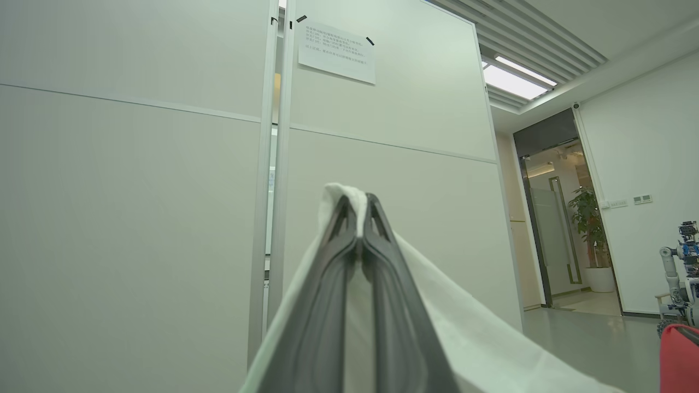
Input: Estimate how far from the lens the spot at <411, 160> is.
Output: Maybe 1.000 m.
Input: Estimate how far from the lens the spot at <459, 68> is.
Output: Maybe 1.249 m.
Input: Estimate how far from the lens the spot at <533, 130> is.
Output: Maybe 3.601 m.
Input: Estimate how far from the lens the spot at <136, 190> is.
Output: Maybe 0.616 m.
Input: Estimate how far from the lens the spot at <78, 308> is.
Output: Maybe 0.539 m.
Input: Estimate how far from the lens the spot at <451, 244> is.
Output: Maybe 1.004 m.
